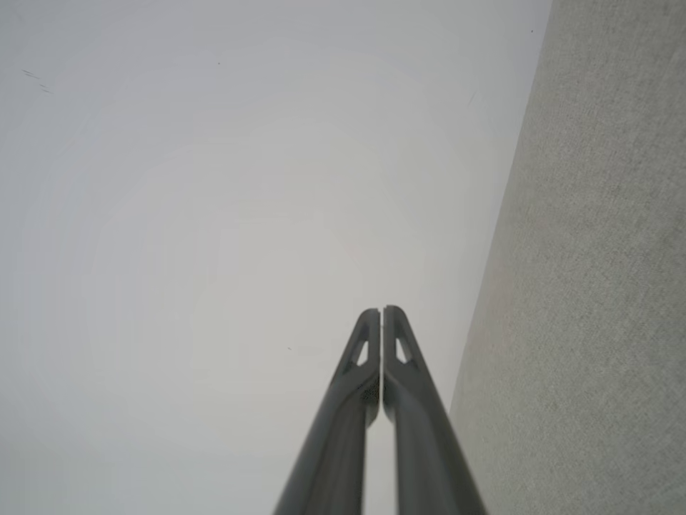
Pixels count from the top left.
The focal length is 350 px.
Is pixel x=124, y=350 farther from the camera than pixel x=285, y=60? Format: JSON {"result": true}
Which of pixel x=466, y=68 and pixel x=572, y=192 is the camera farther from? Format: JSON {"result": "pixel x=466, y=68"}
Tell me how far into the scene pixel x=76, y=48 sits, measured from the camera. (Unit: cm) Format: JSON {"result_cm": 43.4}
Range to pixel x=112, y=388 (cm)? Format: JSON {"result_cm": 66.3}
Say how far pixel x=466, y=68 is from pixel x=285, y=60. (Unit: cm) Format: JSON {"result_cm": 23.7}
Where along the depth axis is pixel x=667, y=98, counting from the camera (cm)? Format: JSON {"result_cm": 14.3}
